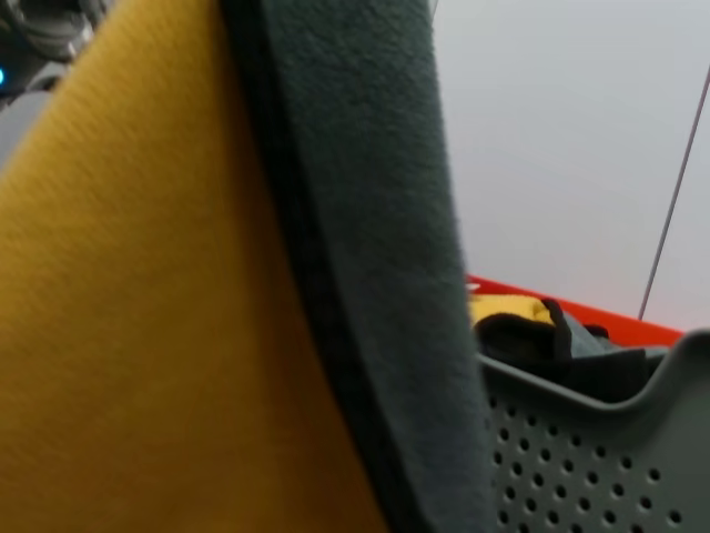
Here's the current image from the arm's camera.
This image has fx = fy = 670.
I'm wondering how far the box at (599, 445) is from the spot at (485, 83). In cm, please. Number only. 58.2
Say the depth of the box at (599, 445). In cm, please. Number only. 25.2
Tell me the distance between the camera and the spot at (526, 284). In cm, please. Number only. 64.7
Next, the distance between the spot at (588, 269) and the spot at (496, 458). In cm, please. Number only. 34.4
